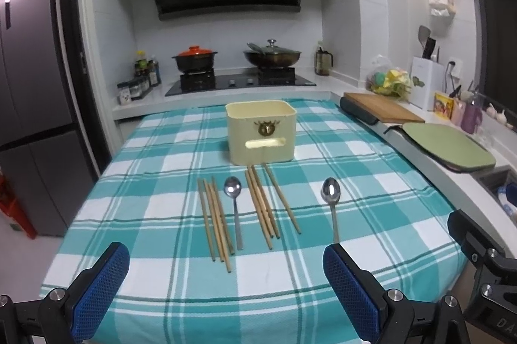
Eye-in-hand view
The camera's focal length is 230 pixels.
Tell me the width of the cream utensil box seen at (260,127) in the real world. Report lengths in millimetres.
158 millimeters.
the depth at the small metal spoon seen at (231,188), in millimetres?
465 millimeters.
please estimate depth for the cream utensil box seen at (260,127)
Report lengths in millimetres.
504 millimeters.
